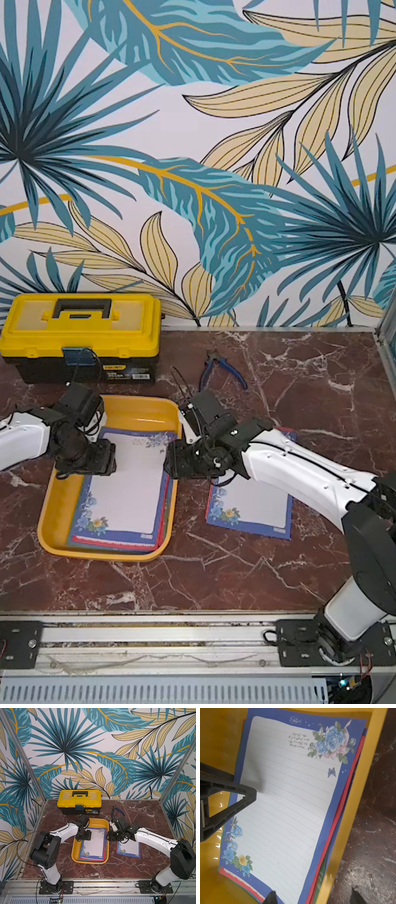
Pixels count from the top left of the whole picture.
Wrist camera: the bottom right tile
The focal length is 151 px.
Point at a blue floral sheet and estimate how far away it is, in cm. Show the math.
Location: (287, 796)
Endpoints: (261, 901), (308, 714)
Apparent size = √((308 − 261)² + (901 − 714)²) = 193 px
Actual size ≈ 25.7 cm
Depth = focal length × actual size ÷ apparent size = 151 × 25.7 ÷ 193 = 20.1 cm
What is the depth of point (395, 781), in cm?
15.3
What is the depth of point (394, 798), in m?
0.155
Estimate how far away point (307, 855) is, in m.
0.187
